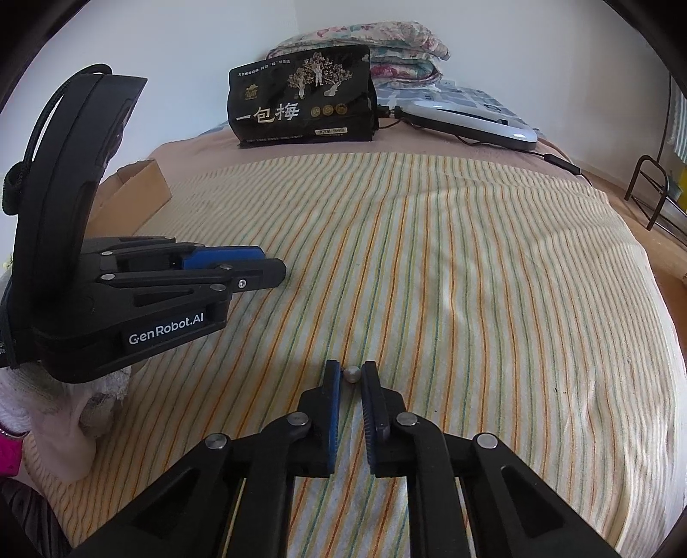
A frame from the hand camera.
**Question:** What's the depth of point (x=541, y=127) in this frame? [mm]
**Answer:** Its depth is about 1001 mm.

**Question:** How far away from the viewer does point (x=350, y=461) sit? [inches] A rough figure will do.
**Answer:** The depth is 4 in.

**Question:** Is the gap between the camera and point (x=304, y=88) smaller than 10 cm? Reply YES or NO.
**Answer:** NO

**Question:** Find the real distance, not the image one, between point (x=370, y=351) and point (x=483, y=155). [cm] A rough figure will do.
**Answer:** 31 cm

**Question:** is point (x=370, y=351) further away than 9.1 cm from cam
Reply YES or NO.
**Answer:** YES

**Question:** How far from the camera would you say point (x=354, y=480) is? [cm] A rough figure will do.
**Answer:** Its depth is about 9 cm.

